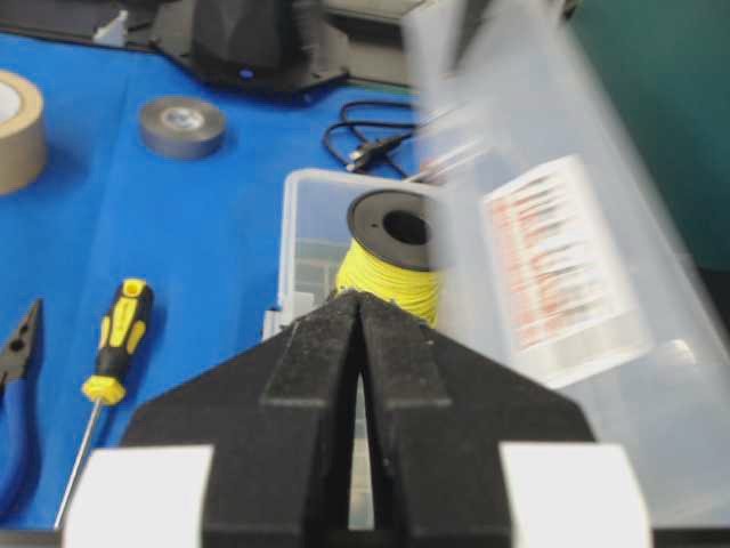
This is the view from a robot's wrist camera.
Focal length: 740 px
<question>Checking: how far is the spot at (126,305) from my camera right now?
[A] 0.288 m
[B] 0.455 m
[C] 0.182 m</question>
<answer>[B]</answer>
<question>Checking: how far is the spot at (86,139) from my camera right now?
[A] 0.616 m
[B] 0.285 m
[C] 0.419 m</question>
<answer>[A]</answer>
<question>Checking: how far is the spot at (410,346) from my camera right now?
[A] 0.122 m
[B] 0.227 m</question>
<answer>[A]</answer>
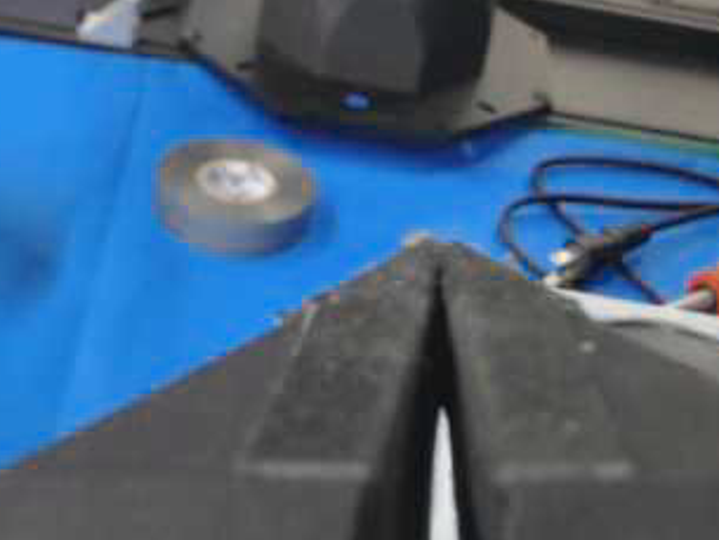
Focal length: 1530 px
<question>Checking: how far is the spot at (182,394) from my camera right now?
[A] 0.258 m
[B] 0.117 m</question>
<answer>[B]</answer>
<question>Checking: how far is the spot at (364,97) from my camera right now?
[A] 0.528 m
[B] 0.763 m</question>
<answer>[B]</answer>
<question>Checking: how far is the spot at (135,354) from my camera right now?
[A] 0.319 m
[B] 0.588 m</question>
<answer>[B]</answer>
